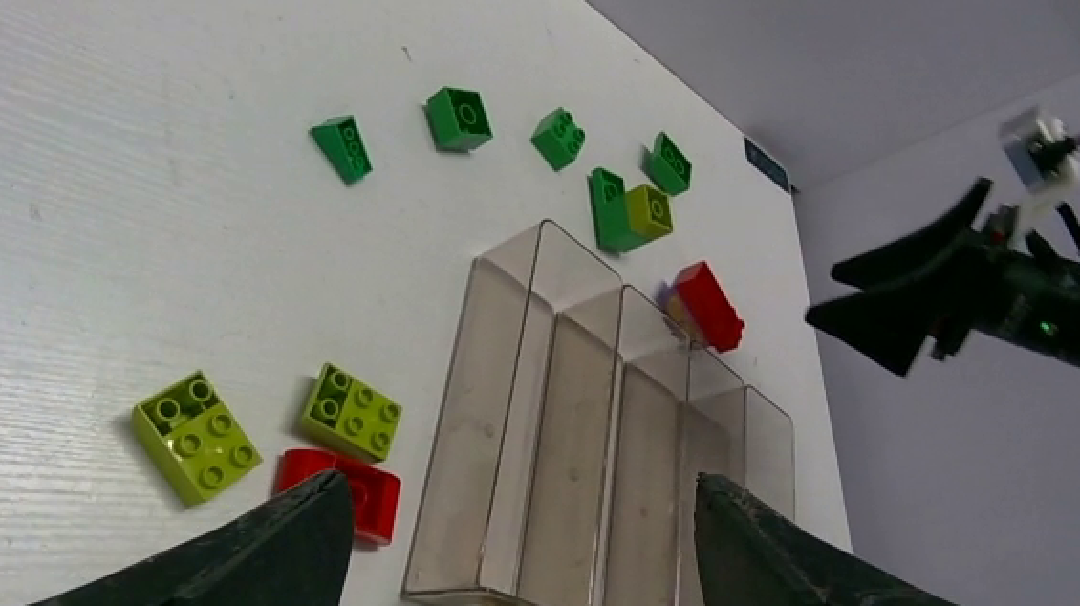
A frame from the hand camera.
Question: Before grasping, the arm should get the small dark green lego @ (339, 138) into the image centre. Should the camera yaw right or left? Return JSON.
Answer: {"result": "left"}

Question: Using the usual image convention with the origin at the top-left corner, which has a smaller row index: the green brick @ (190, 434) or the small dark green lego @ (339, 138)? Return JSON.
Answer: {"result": "the small dark green lego"}

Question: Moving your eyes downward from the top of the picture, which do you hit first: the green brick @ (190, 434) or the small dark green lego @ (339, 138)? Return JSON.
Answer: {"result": "the small dark green lego"}

